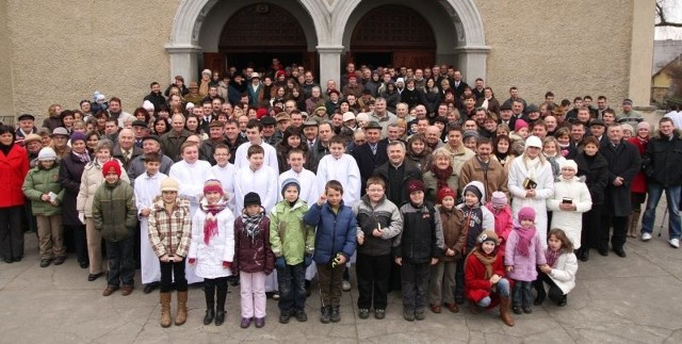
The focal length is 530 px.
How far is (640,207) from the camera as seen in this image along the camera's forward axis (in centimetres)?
850

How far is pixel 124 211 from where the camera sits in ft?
19.1

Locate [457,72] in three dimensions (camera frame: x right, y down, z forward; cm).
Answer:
(241, -205, 1091)

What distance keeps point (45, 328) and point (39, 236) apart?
2.06 m

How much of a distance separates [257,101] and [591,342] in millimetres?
7662

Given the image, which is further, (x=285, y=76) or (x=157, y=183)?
(x=285, y=76)

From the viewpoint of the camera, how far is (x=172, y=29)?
11070mm

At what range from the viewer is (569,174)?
246 inches

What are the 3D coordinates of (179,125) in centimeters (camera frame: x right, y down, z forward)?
(-222, -65, 727)

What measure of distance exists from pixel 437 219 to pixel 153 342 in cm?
294

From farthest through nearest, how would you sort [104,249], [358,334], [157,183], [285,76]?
1. [285,76]
2. [104,249]
3. [157,183]
4. [358,334]

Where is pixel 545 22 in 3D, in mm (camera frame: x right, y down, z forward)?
(4362, -3189, 11281)

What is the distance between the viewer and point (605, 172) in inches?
268

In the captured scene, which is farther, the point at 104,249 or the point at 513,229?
the point at 104,249

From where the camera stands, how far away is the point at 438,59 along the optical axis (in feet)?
41.8

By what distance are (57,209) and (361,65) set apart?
770 cm

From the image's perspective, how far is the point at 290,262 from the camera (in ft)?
16.9

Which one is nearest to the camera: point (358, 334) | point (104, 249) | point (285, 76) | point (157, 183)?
point (358, 334)

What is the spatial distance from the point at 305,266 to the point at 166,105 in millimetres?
6246

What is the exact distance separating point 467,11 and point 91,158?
8.16 meters

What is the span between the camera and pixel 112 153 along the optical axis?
21.4 feet

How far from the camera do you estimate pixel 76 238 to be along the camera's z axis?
22.2 feet

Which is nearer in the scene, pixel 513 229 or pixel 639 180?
pixel 513 229
